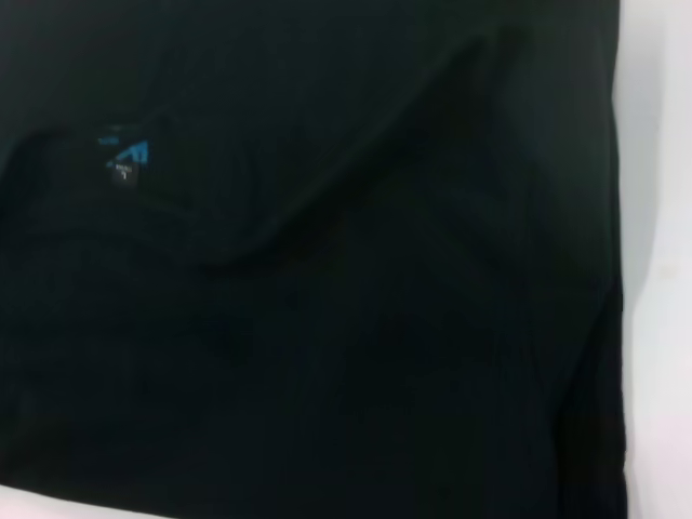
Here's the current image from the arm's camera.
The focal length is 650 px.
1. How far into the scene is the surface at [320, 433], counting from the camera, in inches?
About 10.4 in
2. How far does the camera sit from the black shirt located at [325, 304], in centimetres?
About 28.8 cm
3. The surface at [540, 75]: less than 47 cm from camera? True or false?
True
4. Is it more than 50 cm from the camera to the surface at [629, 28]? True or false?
False
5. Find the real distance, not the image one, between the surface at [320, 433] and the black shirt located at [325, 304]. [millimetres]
About 56 mm
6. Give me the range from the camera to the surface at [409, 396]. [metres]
About 0.255 m
